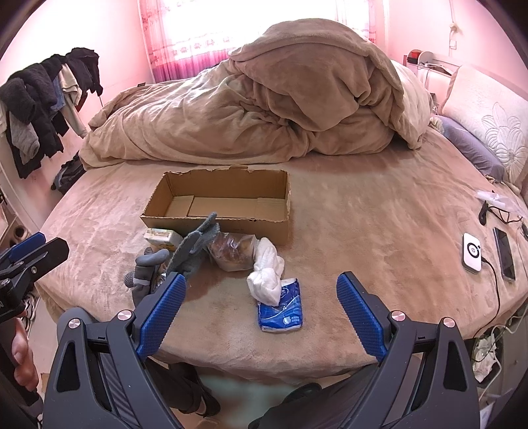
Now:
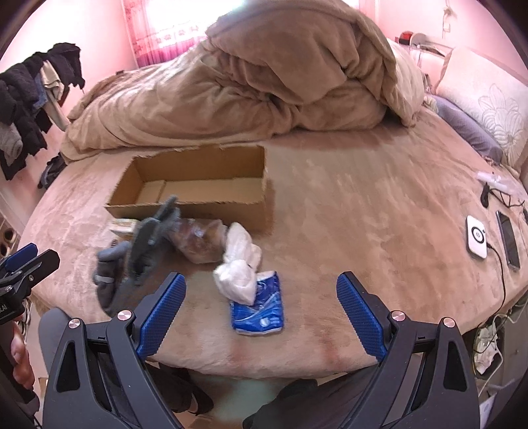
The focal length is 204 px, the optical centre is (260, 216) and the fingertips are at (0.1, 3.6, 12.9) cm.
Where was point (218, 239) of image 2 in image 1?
[251, 251]
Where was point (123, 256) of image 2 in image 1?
[162, 263]
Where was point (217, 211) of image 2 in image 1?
[248, 226]
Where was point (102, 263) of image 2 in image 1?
[140, 267]
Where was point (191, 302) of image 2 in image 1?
[221, 304]
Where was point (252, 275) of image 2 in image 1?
[278, 281]
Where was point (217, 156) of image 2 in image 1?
[244, 177]
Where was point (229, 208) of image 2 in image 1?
[259, 225]
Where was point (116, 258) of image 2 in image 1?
[155, 264]
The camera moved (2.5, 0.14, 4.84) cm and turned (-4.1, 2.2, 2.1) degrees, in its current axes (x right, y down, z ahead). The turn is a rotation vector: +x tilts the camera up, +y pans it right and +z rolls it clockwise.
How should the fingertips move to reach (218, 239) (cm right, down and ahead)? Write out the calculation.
Match in image 1: (251, 251)
Lens distortion: small
Corrected for the turn = (251, 251) rotated by (4.1, -2.2, -2.1) degrees = (244, 237)
Disparity in x = 244 - 218 = 26 px
Pixels from centre = 244 - 260 = -16 px
Depth = (focal length × move right - pixels from centre × move ahead) / disparity = (204 × 2.5 - (-16) × 4.84) / 26 = (510 - (-77.44)) / 26 = 587.44 / 26 = 22.6 cm
Right of the camera = (x - centre x) × depth / focal length = (218 - 260) × 22.6 / 204 = -4.7 cm
Down from the camera = (y - centre y) × depth / focal length = (239 - 216) × 22.6 / 204 = 2.5 cm
From the fingertips = (right, down, depth) - fingertips = (-4.7, 2.5, 22.6) - (0.1, 3.6, 12.9) = (-4.8, -1.1, 9.7) cm
Between the fingers? no
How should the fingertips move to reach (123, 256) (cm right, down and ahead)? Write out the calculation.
Match in image 1: (162, 263)
Lens distortion: too large to triangulate
Estimated depth ≈ 20.9 cm
Right of the camera ≈ -17.1 cm
Down from the camera ≈ 5.1 cm
From the fingertips = (right, down, depth) - fingertips = (-17.1, 5.1, 20.9) - (0.1, 3.6, 12.9) = (-17.2, 1.5, 8.0) cm
Between the fingers? no
